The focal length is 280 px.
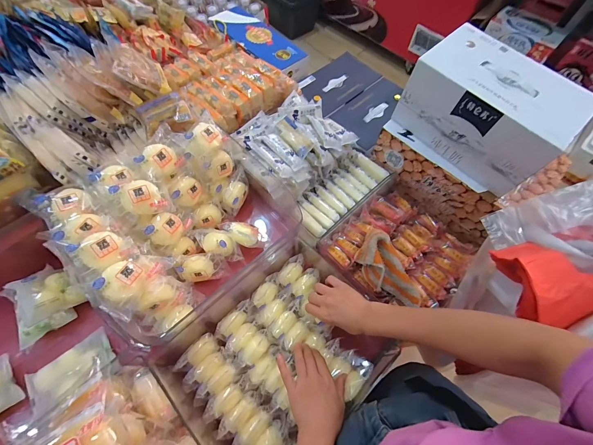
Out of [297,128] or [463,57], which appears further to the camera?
[297,128]

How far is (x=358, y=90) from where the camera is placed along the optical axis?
2.858 ft

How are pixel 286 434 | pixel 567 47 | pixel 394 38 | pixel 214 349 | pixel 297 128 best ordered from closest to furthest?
pixel 286 434, pixel 214 349, pixel 297 128, pixel 567 47, pixel 394 38

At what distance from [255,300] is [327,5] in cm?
248.4

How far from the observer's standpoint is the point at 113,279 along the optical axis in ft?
1.319

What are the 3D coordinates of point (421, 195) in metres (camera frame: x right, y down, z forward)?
(0.302, -0.066, 0.689)

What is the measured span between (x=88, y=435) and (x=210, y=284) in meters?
0.299

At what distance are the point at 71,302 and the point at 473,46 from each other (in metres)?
0.876

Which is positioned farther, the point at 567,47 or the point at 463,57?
the point at 567,47

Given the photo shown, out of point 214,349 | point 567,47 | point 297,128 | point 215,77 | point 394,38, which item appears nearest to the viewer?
point 214,349

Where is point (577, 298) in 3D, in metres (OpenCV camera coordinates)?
(0.360, 0.097, 0.365)

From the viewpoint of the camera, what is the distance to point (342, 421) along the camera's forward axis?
433 millimetres

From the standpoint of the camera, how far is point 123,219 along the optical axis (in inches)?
18.63

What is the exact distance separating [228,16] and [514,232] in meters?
1.035

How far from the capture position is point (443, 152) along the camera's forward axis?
1.959ft

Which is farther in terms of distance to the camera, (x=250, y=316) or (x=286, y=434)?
(x=250, y=316)

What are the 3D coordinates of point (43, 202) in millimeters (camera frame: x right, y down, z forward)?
(-395, -32, 446)

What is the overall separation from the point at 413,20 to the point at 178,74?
1.799 m

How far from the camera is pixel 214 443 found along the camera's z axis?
1.492 ft

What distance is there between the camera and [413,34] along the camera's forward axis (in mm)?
1892

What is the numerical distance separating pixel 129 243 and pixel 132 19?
31.54 inches

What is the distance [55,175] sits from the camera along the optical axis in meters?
0.453

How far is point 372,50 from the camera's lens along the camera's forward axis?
2172 mm
